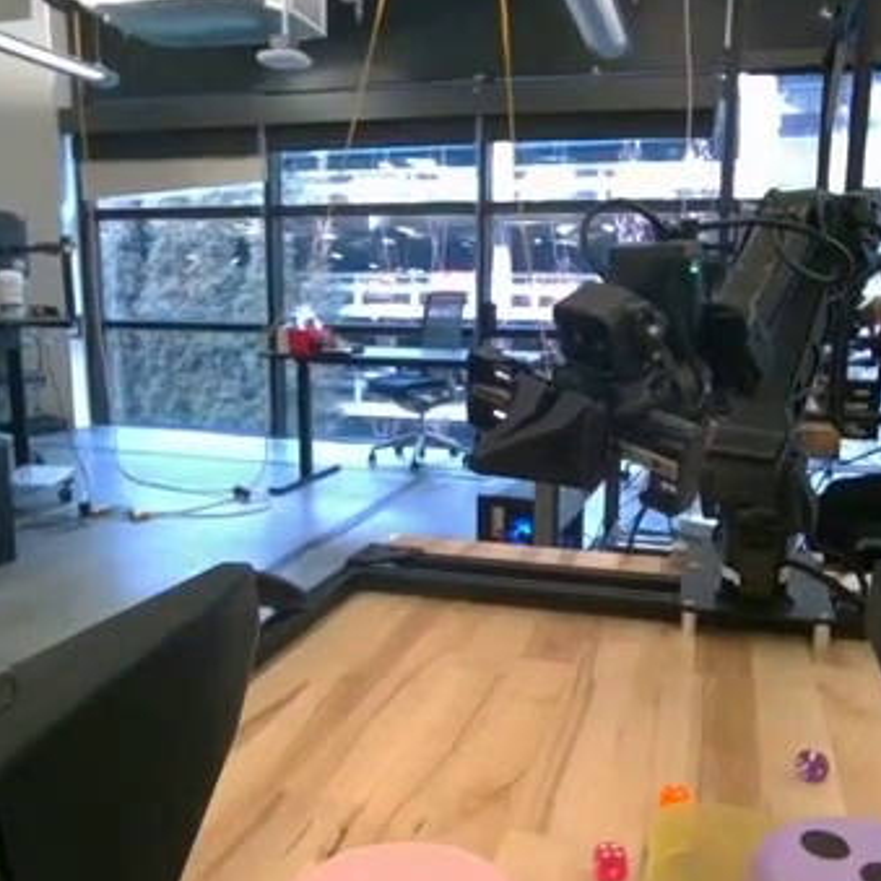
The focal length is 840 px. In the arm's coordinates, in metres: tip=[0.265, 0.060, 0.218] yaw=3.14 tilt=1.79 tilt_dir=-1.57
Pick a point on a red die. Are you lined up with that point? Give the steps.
Red die: pixel (606, 856)
Where the gripper would land if lowered straight down: below the picture
Gap right in the picture ≈ 0.046 m
Gap up in the picture ≈ 0.271 m
Picture right, in the arm's axes = (cos(yaw), sin(yaw)) = (cos(3.14), sin(3.14)) = (-1.000, 0.002)
Picture up, in the arm's axes = (-sin(yaw), cos(yaw)) = (-0.002, -1.000)
Move = gap right * picture right + gap up * picture up = 0.046 * (-1.000, 0.002) + 0.271 * (-0.002, -1.000) = (-0.047, -0.271) m
Goal = tip + move = (0.265, 0.060) + (-0.047, -0.271) = (0.218, -0.211) m
Distance to move = sqrt((-0.047)^2 + (-0.271)^2) = 0.275 m
Lined up (within 0.02 m)? 0.275 >= 0.02, so no
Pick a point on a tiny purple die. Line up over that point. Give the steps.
Tiny purple die: pixel (809, 762)
Where the gripper would land if lowered straight down: below the picture
Gap right in the picture ≈ 0.175 m
Gap up in the picture ≈ 0.357 m
Picture right, in the arm's axes = (cos(yaw), sin(yaw)) = (cos(3.14), sin(3.14)) = (-1.000, 0.002)
Picture up, in the arm's axes = (-sin(yaw), cos(yaw)) = (-0.002, -1.000)
Move = gap right * picture right + gap up * picture up = 0.175 * (-1.000, 0.002) + 0.357 * (-0.002, -1.000) = (-0.176, -0.357) m
Goal = tip + move = (0.265, 0.060) + (-0.176, -0.357) = (0.089, -0.297) m
Distance to move = sqrt((-0.176)^2 + (-0.357)^2) = 0.398 m
Lined up already (within 0.02 m)? 0.398 >= 0.02, so no
